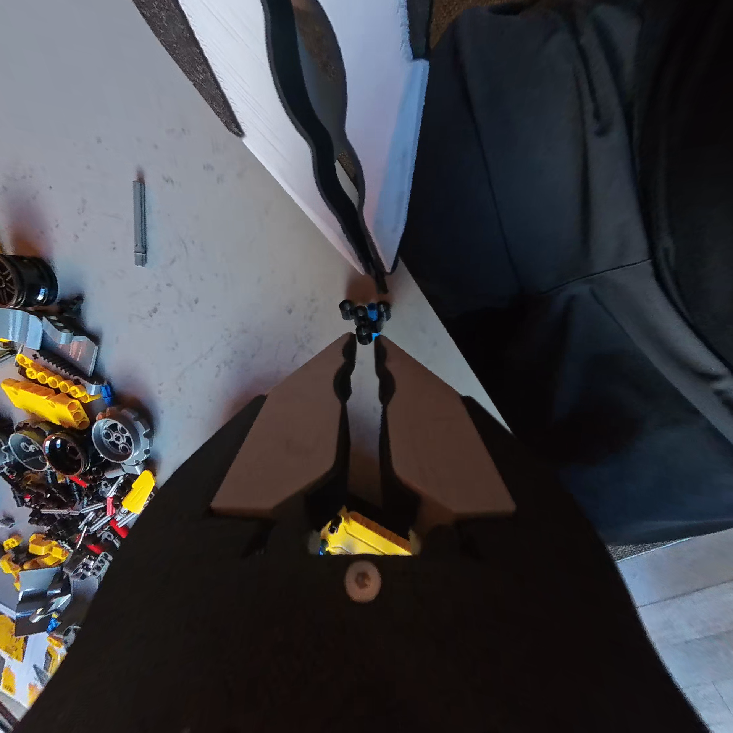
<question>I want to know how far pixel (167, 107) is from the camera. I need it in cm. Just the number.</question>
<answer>15.4</answer>
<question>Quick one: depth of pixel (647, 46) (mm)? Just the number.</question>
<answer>179</answer>
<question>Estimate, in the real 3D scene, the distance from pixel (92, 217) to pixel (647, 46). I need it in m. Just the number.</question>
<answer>0.335</answer>
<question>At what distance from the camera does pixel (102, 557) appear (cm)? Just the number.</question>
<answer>23.0</answer>
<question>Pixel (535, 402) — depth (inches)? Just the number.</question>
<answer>11.2</answer>
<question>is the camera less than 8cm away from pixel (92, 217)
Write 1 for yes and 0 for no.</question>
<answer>0</answer>
